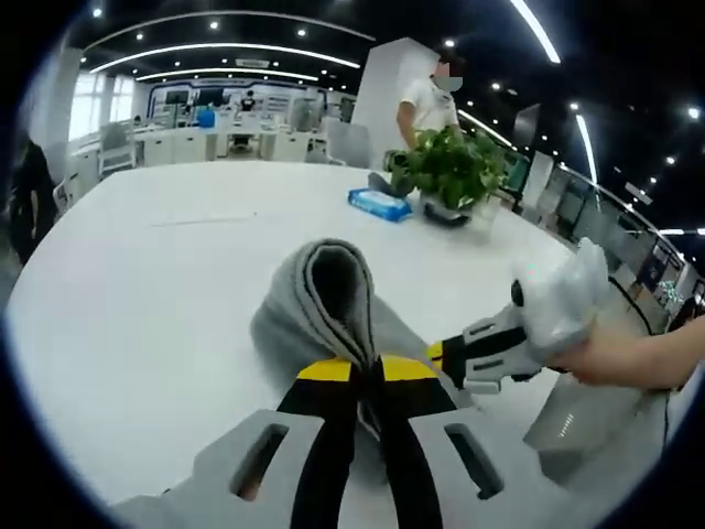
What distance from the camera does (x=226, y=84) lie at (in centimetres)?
370.4

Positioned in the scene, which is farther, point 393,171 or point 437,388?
point 393,171

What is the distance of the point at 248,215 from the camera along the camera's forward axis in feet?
1.529

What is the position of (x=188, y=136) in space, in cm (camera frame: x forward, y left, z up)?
(170.9, 182.4, 128.0)

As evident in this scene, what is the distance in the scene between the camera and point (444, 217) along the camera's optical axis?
26.71 inches

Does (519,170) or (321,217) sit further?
(519,170)

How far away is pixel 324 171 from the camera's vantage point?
96.8 centimetres

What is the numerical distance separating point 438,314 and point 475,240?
43.5 cm

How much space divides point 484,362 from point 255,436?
0.598ft

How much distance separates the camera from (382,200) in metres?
0.648

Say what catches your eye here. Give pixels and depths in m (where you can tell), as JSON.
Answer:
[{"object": "white desk", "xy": [142, 288]}, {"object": "grey towel", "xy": [325, 303]}, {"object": "blue packet", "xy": [380, 203], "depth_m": 0.627}, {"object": "plant", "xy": [452, 165], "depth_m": 0.589}]

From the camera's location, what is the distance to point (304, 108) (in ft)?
9.657

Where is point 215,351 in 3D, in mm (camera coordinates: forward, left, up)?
(198, 155, -99)

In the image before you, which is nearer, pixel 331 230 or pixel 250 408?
pixel 250 408

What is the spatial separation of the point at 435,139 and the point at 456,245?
0.324 meters

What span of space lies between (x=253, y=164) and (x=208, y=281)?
767mm

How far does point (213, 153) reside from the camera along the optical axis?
7.847 ft

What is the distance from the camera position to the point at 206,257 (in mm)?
317
